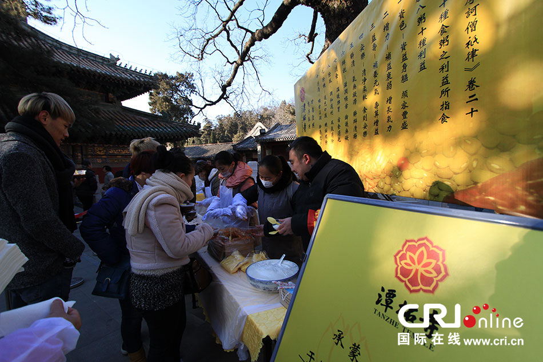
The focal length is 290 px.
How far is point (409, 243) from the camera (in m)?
0.921
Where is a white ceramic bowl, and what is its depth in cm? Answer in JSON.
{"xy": [271, 274], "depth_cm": 160.9}
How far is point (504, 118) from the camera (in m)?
1.284
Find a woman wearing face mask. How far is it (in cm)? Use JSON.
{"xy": [272, 206], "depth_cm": 232.8}
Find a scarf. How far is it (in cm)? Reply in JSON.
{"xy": [55, 161], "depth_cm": 163.2}
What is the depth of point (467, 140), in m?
1.443
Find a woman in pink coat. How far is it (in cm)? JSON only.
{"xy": [163, 252], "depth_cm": 160.6}
